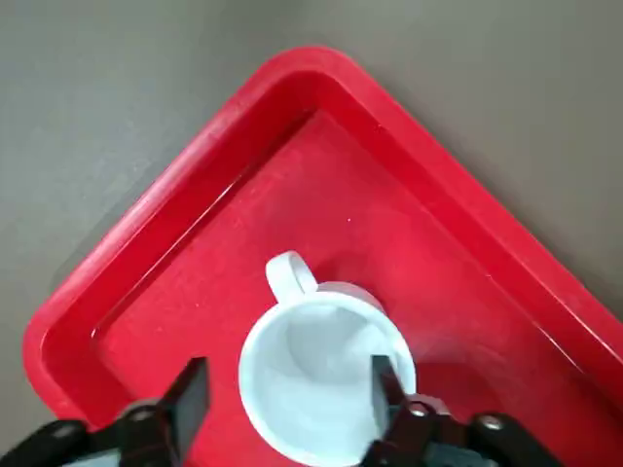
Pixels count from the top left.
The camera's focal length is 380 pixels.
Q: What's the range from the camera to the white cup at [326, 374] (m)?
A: 0.200 m
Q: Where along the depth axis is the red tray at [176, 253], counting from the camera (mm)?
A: 240 mm
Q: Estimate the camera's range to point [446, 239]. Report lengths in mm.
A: 217 mm
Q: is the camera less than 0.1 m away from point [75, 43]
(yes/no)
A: no
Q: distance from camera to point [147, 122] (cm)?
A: 24.1 cm
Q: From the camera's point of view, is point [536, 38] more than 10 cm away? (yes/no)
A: yes
